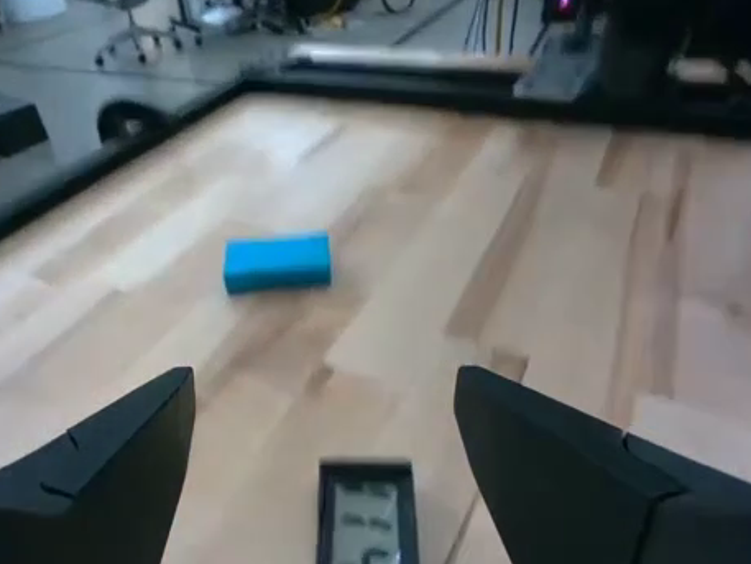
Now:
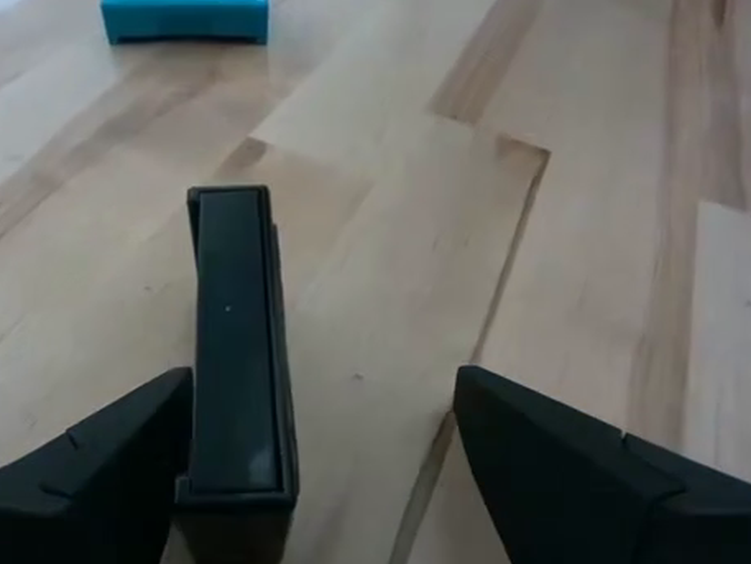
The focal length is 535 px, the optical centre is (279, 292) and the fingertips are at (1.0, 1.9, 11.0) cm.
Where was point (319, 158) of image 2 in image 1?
[369, 377]
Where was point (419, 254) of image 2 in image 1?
[434, 446]
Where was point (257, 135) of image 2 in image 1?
[327, 361]
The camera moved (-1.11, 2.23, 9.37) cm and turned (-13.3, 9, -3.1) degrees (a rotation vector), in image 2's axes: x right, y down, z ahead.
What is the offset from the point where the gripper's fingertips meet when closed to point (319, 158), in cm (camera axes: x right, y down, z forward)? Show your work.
Same point in image 1: (369, 377)
Lens distortion: small
With the camera's turn undone = (369, 377) rotated by (13.3, -9, 3.1) degrees = (282, 254)
Disparity in y = 254 - 158 = 96 px
Pixels from centre = 254 - 292 = -38 px
Depth = (focal length * move down - pixels from centre * move ahead) / disparity = (535 * 2.23 - (-38) * 9.37) / 96 = (1193.05 - (-356.06)) / 96 = 1549.11 / 96 = 16.1 cm
Right of the camera = (x - centre x) * depth / focal length = (319 - 279) * 16.1 / 535 = 1.2 cm
Down from the camera = (y - centre y) * depth / focal length = (158 - 292) * 16.1 / 535 = -4.0 cm
Offset = (right, down, depth) - fingertips = (1.2, -4.0, 16.1) - (1.0, 1.9, 11.0) = (0.2, -5.9, 5.1) cm
Between the fingers? no
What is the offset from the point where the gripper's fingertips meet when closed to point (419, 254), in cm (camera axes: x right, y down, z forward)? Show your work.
Same point in image 1: (434, 446)
Lens distortion: small
With the camera's turn undone = (434, 446) rotated by (13.3, -9, 3.1) degrees = (337, 320)
Disparity in x = 337 - 419 = -82 px
Pixels from centre = 337 - 279 = 58 px
Depth = (focal length * move right - pixels from centre * move ahead) / disparity = (535 * (-1.11) - 58 * 9.37) / (-82) = (-593.85 - 543.46) / (-82) = -1137.31 / (-82) = 13.9 cm
Right of the camera = (x - centre x) * depth / focal length = (419 - 279) * 13.9 / 535 = 3.6 cm
Down from the camera = (y - centre y) * depth / focal length = (254 - 292) * 13.9 / 535 = -1.0 cm
Offset = (right, down, depth) - fingertips = (3.6, -1.0, 13.9) - (1.0, 1.9, 11.0) = (2.6, -2.9, 2.9) cm
Between the fingers? no
